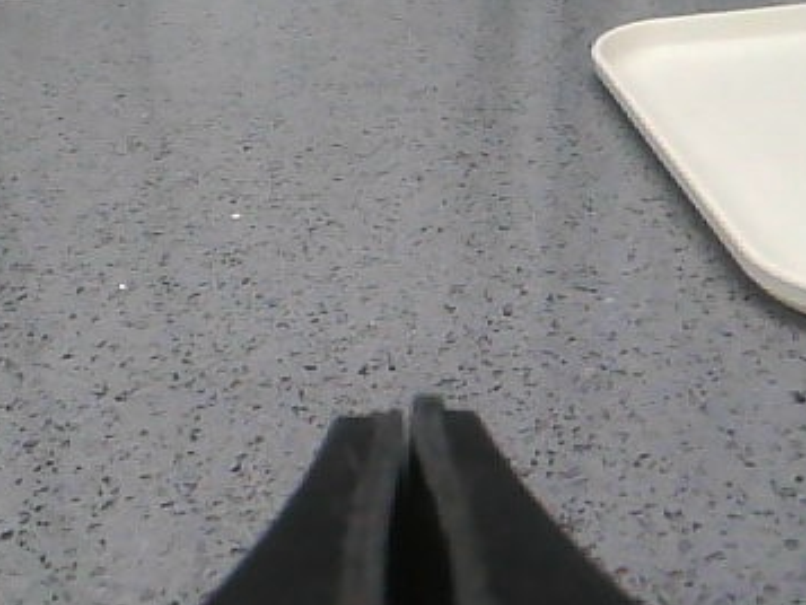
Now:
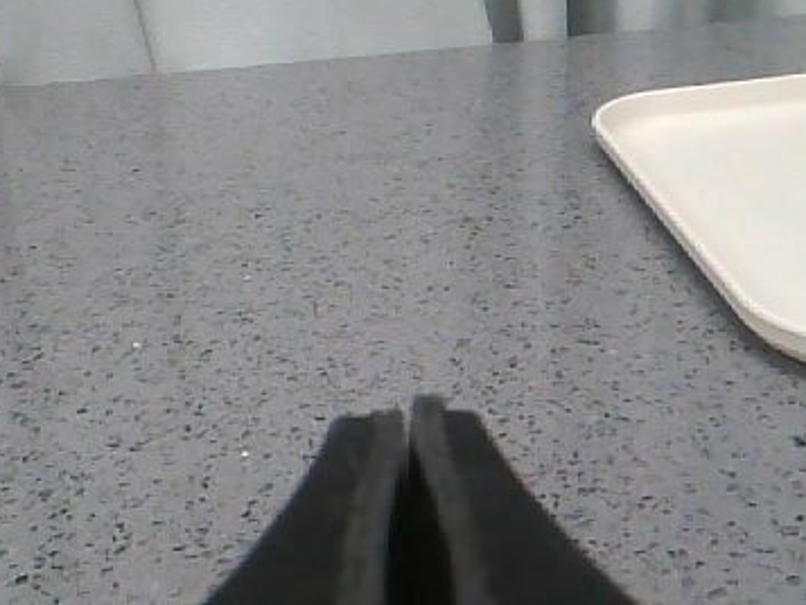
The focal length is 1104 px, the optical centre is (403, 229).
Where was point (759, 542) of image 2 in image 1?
[757, 504]
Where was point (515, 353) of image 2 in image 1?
[510, 300]
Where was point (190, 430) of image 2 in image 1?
[178, 378]
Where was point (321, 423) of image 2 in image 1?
[313, 377]
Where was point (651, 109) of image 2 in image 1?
[652, 38]
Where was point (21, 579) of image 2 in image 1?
[6, 535]
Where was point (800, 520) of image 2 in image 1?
[799, 481]
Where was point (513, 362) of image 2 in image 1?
[508, 310]
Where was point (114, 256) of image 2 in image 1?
[98, 189]
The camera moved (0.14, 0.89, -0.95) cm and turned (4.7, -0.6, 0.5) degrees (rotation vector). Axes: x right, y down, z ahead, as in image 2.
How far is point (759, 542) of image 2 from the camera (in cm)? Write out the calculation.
Match in image 1: (757, 504)
Lens distortion: small
Without the rotation = (757, 504) rotated by (-4.7, 0.6, -0.5) degrees = (781, 600)
Parallax in y = 600 - 542 = 58 px
Pixels from centre = 600 - 229 = 371 px
Depth = (focal length · move down - pixels from centre · move ahead) / parallax = (1104 · 0.89 - 371 · (-0.95)) / 58 = (982.56 - (-352.45)) / 58 = 1335.01 / 58 = 23.0 cm
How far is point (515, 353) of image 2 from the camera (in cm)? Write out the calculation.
Match in image 1: (510, 300)
Lens distortion: small
Without the rotation = (510, 300) rotated by (-4.7, 0.6, -0.5) degrees = (524, 391)
Parallax in y = 391 - 353 = 38 px
Pixels from centre = 391 - 229 = 162 px
Depth = (focal length · move down - pixels from centre · move ahead) / parallax = (1104 · 0.89 - 162 · (-0.95)) / 38 = (982.56 - (-153.9)) / 38 = 1136.46 / 38 = 29.9 cm
